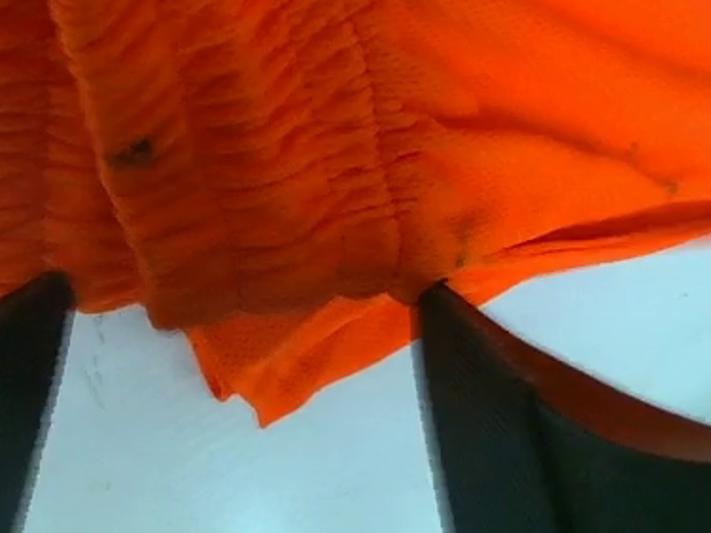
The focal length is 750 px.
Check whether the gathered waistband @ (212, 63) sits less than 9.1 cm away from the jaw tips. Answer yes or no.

Yes

